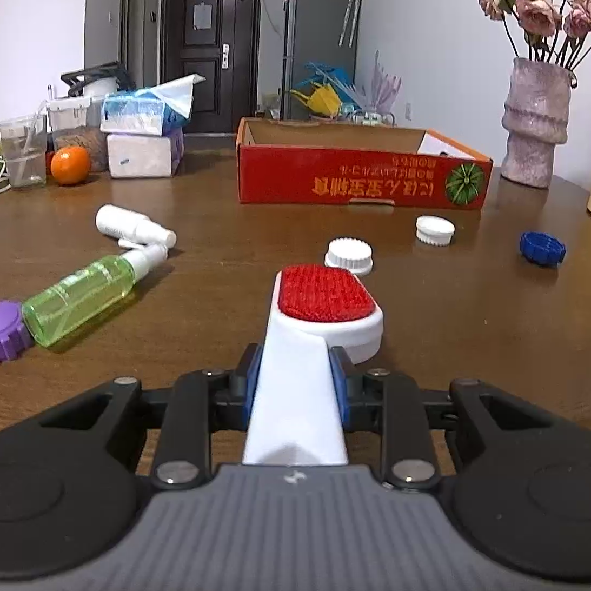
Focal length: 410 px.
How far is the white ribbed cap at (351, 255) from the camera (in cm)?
34.8
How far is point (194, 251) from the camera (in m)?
0.366
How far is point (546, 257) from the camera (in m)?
0.365
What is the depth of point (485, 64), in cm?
123.8
